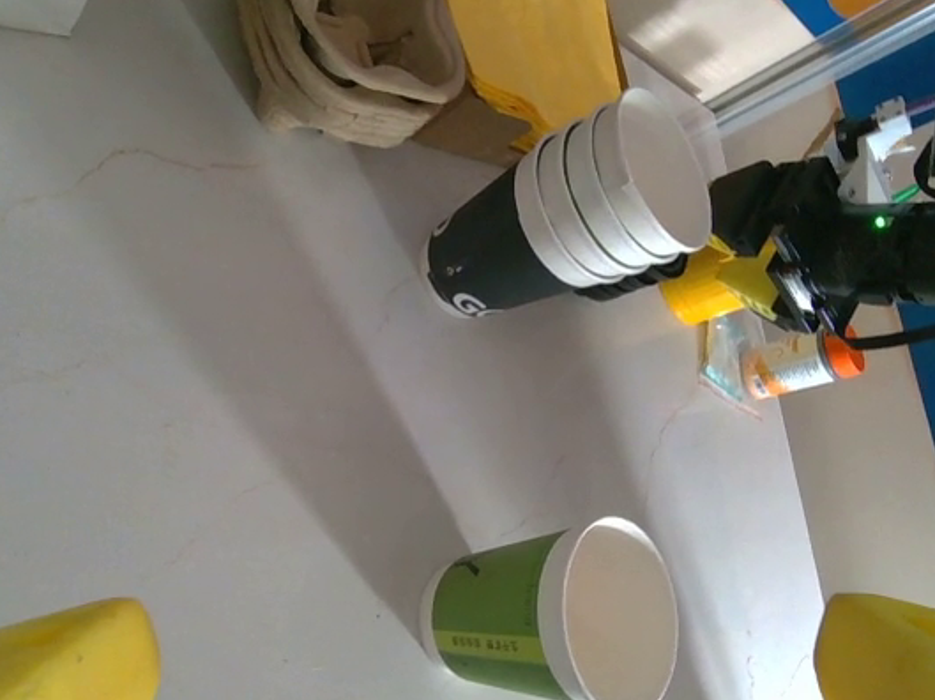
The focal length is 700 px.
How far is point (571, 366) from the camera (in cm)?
52.0
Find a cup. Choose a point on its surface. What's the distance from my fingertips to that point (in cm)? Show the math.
Where the fingertips would meet: pixel (484, 632), depth ≈ 9.4 cm
Cup: pixel (494, 630), depth ≈ 31.8 cm
Ahead = object depth - fingertip depth = 31.8 - 9.4 = 22.4 cm
Right of the fingertips ≈ 0.8 cm
Down from the fingertips ≈ 8.3 cm
Total distance = sqrt(ahead^2 + right^2 + down^2) = sqrt(22.4^2 + 0.8^2 + 8.3^2) = 23.9 cm
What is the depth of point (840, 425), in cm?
78.8
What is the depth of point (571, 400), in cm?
51.0
